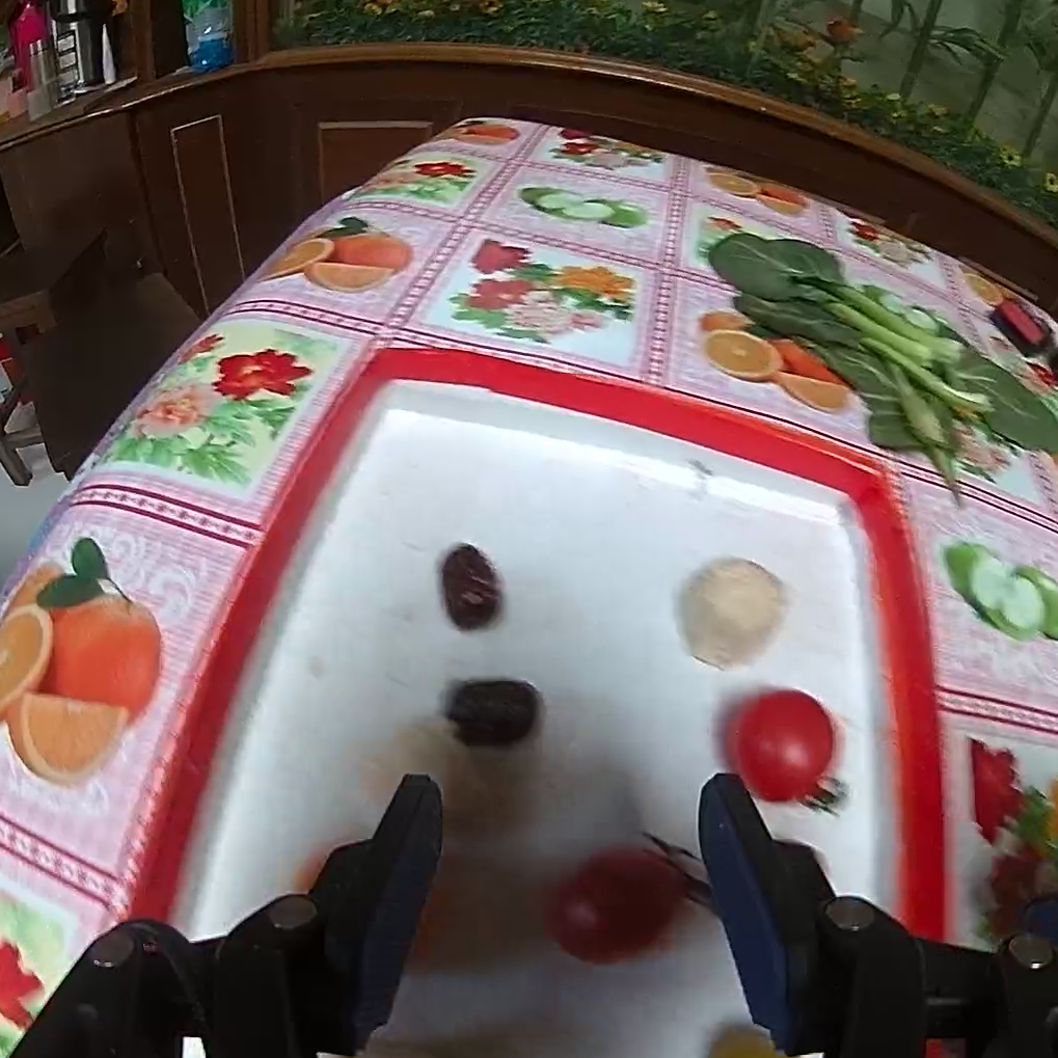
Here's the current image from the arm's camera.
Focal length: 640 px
Depth reading at the pale round?
Answer: approximately 7.2 inches
Tell me which of the bench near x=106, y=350 and the red tray sits nearer to the lens.
Answer: the red tray
What's the grasp width for the pale round?
Answer: approximately 1.2 inches
